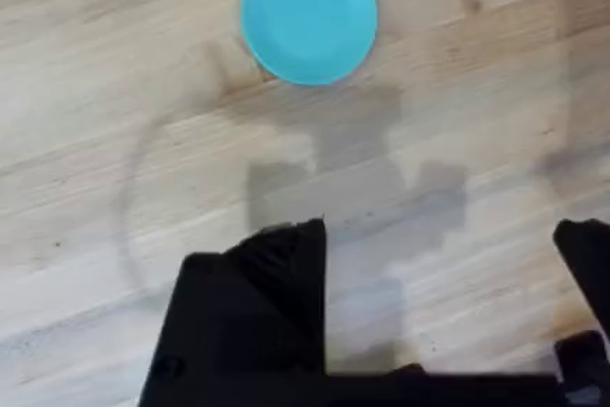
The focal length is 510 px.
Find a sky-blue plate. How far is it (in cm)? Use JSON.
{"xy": [309, 0], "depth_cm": 43.2}
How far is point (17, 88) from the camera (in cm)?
42.2
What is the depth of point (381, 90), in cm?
45.0
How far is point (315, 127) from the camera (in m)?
0.448
